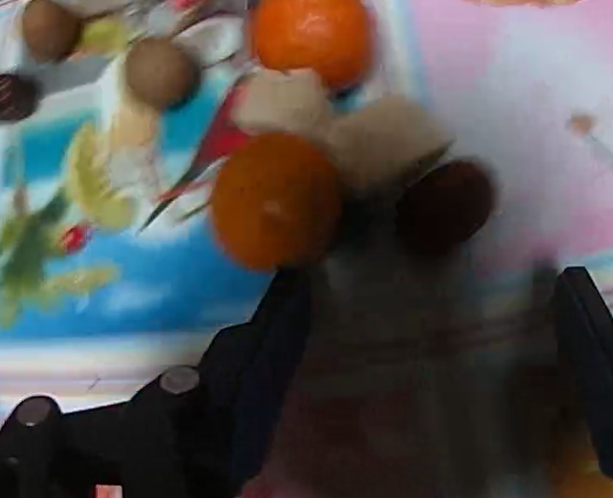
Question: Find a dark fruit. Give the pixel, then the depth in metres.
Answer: (2, 96), 0.151 m

